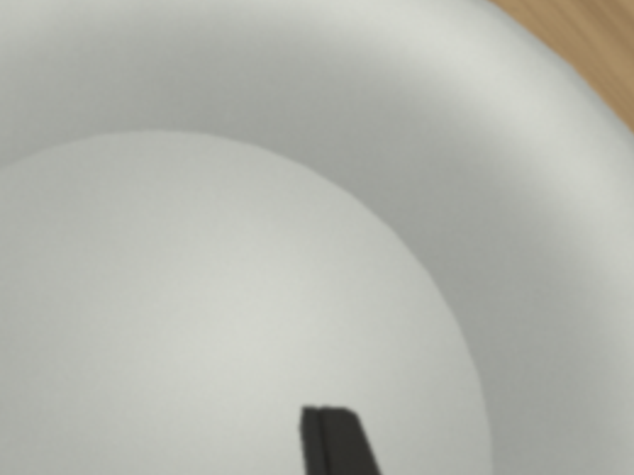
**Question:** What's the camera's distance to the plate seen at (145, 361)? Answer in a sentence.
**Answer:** The estimated depth of the plate seen at (145, 361) from the camera is 0.200 meters.

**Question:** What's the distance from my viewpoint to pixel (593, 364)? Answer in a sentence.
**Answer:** From the viewpoint of this photo, pixel (593, 364) is 0.209 meters away.

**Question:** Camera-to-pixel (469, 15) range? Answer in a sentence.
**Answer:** In camera coordinates, pixel (469, 15) has a depth of 0.218 meters.

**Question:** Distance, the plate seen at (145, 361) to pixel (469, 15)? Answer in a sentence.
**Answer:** The 3D distance between the plate seen at (145, 361) and pixel (469, 15) comes to 0.093 meters.

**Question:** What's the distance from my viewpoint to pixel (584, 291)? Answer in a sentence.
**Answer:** The camera sees pixel (584, 291) at a depth of 0.212 meters.

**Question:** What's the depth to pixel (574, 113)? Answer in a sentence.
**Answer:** From the viewpoint of this photo, pixel (574, 113) is 0.216 meters away.

